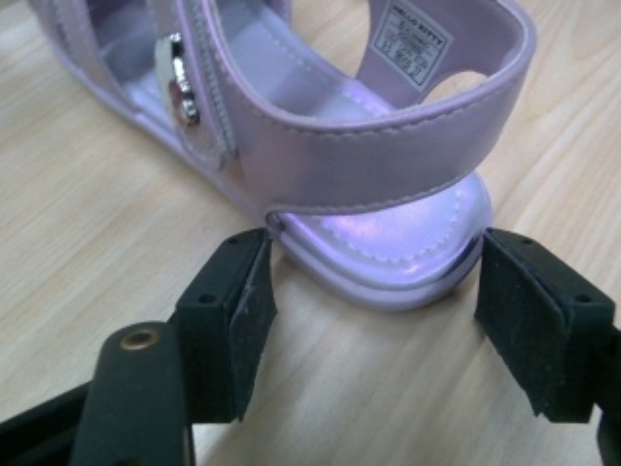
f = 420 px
Going straight from the lilac sandal at pixel (361,166) to the small white label at pixel (414,35) covers five centimetres.
The small white label at pixel (414,35) appears at a camera distance of ten centimetres.
The depth of the lilac sandal at pixel (361,166) is seven centimetres.
Ranking point (455,344) and the wooden table at pixel (51,183) by depth, the farther comes out as the wooden table at pixel (51,183).
